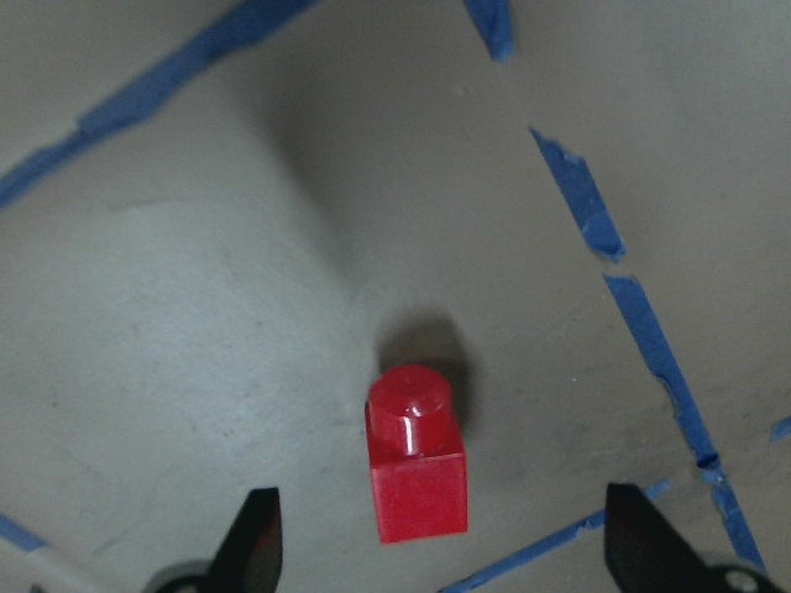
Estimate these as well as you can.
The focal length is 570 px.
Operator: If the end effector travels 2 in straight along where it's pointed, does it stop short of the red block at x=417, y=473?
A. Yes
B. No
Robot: B
